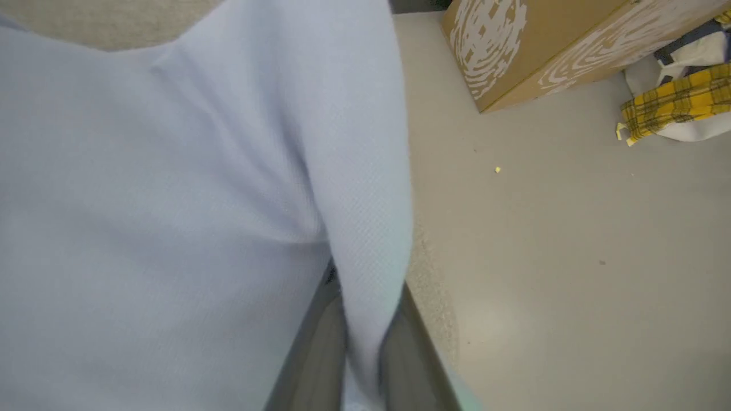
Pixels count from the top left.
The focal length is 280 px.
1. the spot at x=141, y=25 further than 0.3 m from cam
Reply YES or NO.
NO
